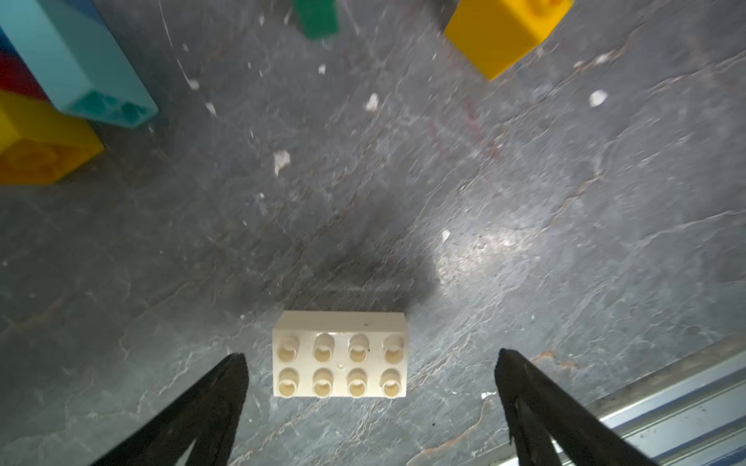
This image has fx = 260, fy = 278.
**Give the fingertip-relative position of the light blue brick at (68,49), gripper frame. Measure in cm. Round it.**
left by 11 centimetres, up by 10 centimetres, forward by 4 centimetres

